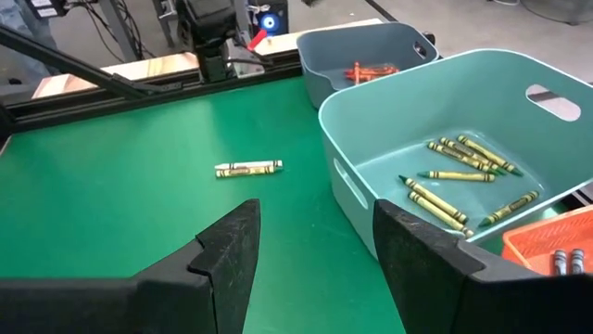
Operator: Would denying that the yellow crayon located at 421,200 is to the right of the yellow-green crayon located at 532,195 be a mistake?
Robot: no
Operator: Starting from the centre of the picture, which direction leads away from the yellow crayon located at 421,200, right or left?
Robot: left
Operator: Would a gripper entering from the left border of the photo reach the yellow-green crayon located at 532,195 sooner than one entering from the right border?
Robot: no
